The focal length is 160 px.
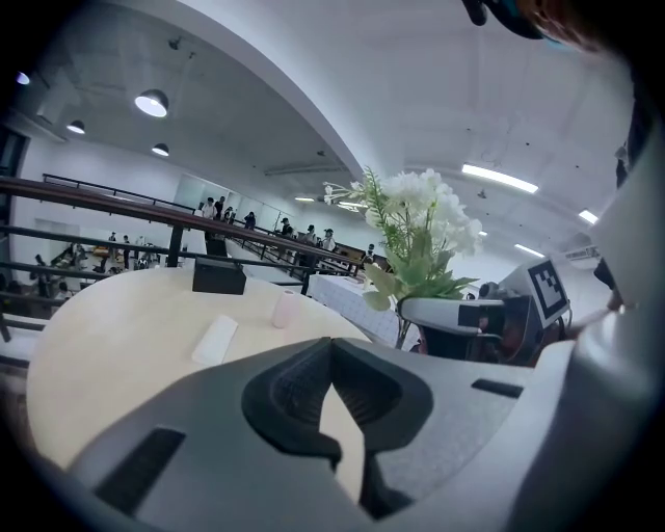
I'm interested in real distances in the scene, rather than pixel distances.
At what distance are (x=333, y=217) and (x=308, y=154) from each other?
7.284 feet

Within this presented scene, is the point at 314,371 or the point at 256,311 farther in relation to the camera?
the point at 256,311

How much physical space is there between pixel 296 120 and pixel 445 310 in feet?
11.661

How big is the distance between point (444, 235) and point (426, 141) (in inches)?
131.01

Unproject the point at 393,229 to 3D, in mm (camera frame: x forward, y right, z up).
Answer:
(175, 72, 41)

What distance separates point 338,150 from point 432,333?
1935 mm

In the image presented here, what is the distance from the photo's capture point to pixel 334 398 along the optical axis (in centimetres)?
27.9

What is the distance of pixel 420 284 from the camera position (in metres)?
0.156

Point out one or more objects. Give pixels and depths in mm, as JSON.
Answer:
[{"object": "vase", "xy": [283, 309], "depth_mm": 476}]

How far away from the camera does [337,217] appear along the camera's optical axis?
16.945 ft

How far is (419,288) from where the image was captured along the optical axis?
156 mm

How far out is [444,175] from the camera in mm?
2695

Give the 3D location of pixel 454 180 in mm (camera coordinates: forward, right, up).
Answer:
(2680, 2685, 1841)

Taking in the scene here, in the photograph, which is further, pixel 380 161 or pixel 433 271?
pixel 380 161

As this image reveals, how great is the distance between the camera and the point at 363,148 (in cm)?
167.6

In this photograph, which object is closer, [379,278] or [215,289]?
[379,278]

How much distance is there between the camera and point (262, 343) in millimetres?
377

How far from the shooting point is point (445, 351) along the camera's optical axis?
0.441ft
